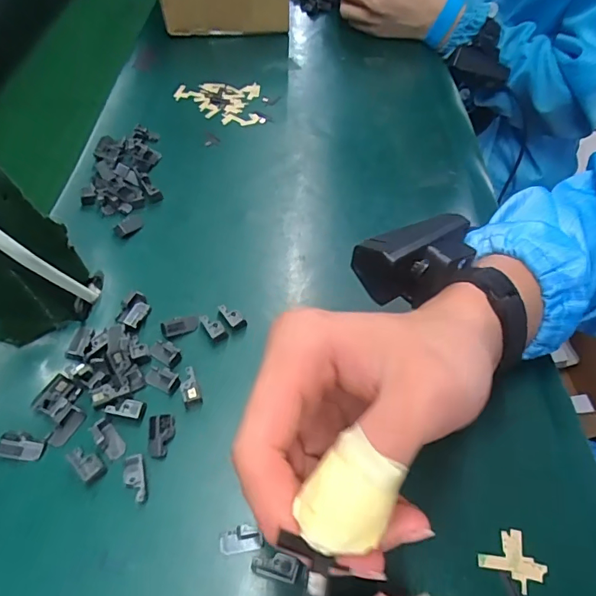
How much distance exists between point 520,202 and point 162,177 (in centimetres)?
28.2

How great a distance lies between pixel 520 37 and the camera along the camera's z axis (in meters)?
0.501

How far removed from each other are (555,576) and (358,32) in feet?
1.890

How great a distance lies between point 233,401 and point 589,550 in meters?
0.203

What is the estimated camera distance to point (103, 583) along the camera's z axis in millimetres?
228

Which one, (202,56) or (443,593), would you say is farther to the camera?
(202,56)

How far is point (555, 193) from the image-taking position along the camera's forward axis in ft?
1.001

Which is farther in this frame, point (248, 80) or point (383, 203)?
point (248, 80)

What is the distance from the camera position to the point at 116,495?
24.8 centimetres

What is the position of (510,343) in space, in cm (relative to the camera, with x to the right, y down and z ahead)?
(10.5, 2.2, 22.3)

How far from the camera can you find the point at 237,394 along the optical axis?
0.281 meters

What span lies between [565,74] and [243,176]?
391mm

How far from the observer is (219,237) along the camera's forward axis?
0.351 meters

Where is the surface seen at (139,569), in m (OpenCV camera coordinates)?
(-0.076, 0.130, 0.231)

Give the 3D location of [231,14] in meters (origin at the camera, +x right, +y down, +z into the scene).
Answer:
(-0.080, -0.344, 0.539)

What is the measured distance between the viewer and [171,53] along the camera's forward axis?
513mm

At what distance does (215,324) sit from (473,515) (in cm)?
18.6

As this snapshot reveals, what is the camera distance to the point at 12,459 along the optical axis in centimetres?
25.4

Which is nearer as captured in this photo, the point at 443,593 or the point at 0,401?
the point at 443,593

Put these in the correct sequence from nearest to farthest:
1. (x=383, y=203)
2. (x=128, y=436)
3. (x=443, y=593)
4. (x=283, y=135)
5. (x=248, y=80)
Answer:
(x=443, y=593) < (x=128, y=436) < (x=383, y=203) < (x=283, y=135) < (x=248, y=80)

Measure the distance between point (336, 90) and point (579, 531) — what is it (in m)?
0.438

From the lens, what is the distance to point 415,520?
0.173m

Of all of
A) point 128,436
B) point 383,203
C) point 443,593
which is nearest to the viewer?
point 443,593
